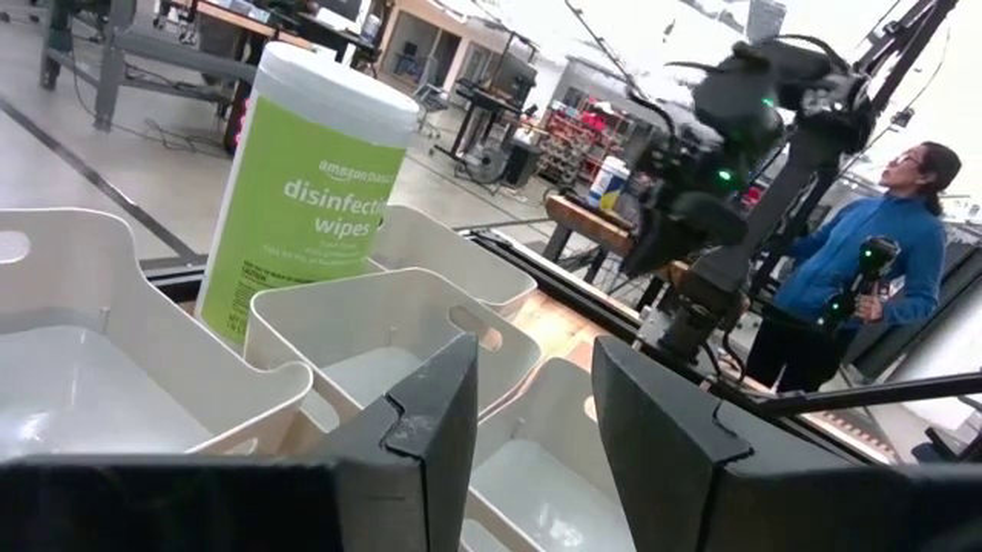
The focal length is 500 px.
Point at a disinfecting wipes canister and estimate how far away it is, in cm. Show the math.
Position in the image: (329, 120)
Edge pixels: (228, 184), (376, 229)
Apparent span = √((376 − 228)² + (229 − 184)²) = 155 px
Actual span ≈ 9.9 cm
Distance = focal length × actual span ÷ apparent span = 500 × 9.9 ÷ 155 = 31.9 cm
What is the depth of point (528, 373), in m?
0.37
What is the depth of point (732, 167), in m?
0.47
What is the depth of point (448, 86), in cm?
500.8
